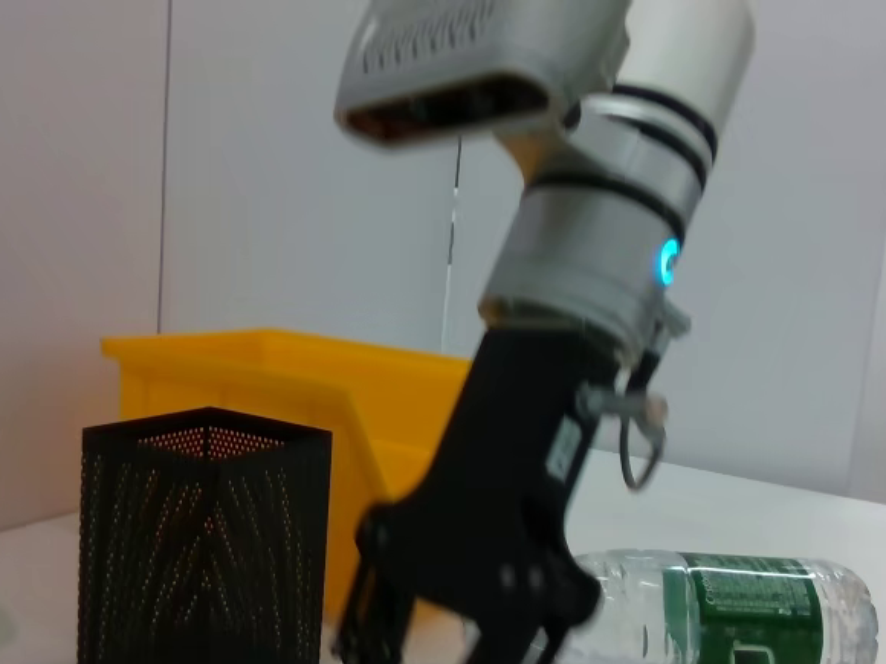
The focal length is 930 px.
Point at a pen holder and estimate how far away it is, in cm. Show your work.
Position in the image: (205, 554)
Edges: (79, 567), (324, 573)
Span in pixels = √((324 - 79)² + (573 - 567)²) = 245 px
Physical span ≈ 9.6 cm
Depth = focal length × physical span / span in pixels = 930 × 9.6 / 245 = 36.4 cm
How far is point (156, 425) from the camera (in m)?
0.395
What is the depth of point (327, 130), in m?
0.766
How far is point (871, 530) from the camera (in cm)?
69.6
